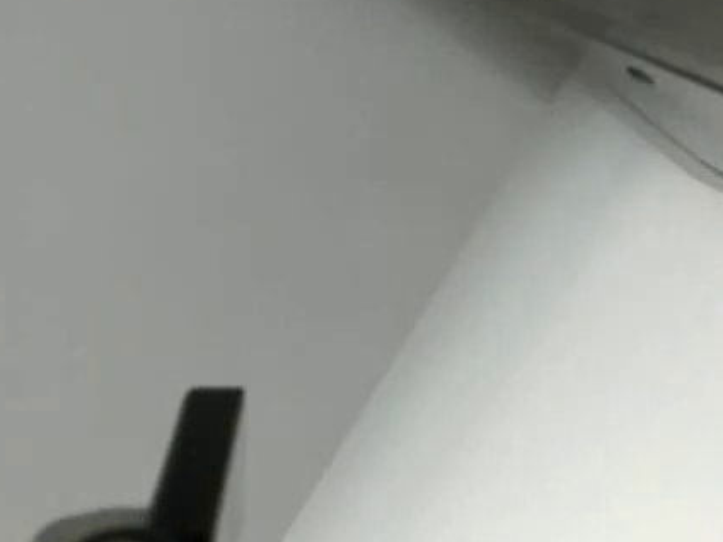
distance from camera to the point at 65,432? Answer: Depth: 51.3 centimetres.
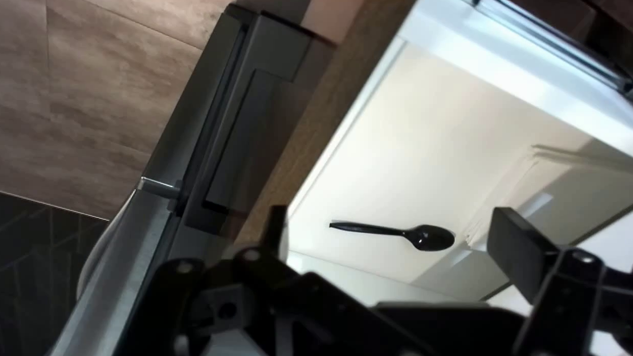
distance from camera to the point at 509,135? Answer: Depth: 30.6 centimetres.
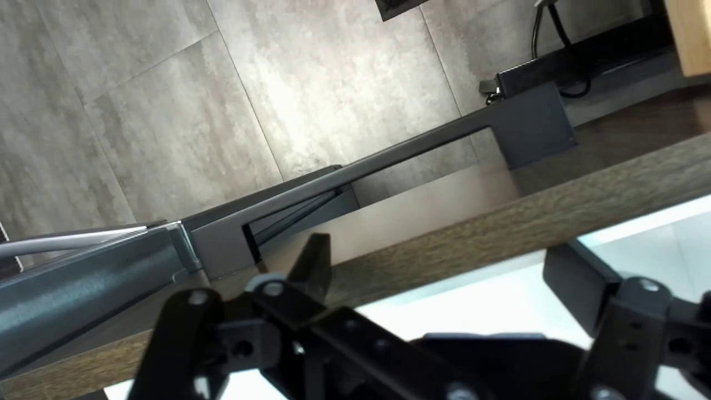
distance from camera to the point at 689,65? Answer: Depth: 20.8 centimetres.
